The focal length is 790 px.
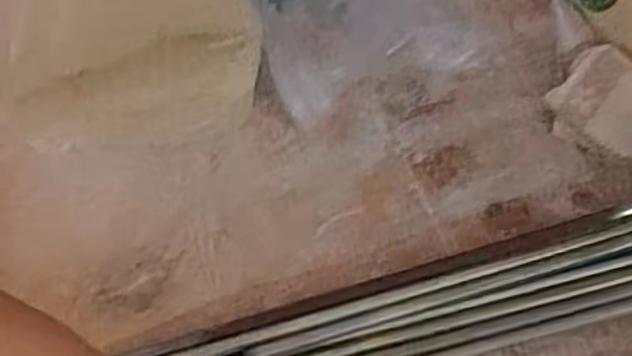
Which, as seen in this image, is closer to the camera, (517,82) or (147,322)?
(147,322)

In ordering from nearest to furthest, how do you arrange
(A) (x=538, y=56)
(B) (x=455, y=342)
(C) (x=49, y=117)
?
1. (B) (x=455, y=342)
2. (C) (x=49, y=117)
3. (A) (x=538, y=56)

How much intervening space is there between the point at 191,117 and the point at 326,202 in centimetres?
13.7

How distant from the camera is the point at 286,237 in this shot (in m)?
0.665

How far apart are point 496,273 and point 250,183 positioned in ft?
0.735

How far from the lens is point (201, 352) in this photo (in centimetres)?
59.8

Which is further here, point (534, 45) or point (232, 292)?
point (534, 45)

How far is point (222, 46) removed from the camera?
666mm

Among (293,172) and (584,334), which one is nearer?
(584,334)

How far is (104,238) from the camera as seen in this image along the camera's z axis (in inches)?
28.07

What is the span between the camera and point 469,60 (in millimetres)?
737

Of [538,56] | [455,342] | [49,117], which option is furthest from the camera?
[538,56]

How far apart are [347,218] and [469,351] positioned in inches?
5.92

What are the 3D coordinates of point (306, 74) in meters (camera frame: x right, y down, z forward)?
(-0.008, -0.094, 0.726)

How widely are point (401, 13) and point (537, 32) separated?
13.7 cm

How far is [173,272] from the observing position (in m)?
0.640

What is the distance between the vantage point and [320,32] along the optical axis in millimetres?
748

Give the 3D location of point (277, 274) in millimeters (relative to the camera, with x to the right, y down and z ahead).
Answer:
(-31, 80, 651)

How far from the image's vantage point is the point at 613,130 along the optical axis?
69.5 cm

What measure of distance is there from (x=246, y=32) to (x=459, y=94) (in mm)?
205

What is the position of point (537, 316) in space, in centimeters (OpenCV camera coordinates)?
(17.6, 11.0, 62.0)

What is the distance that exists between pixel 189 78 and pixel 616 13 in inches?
15.38

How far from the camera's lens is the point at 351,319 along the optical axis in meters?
0.610
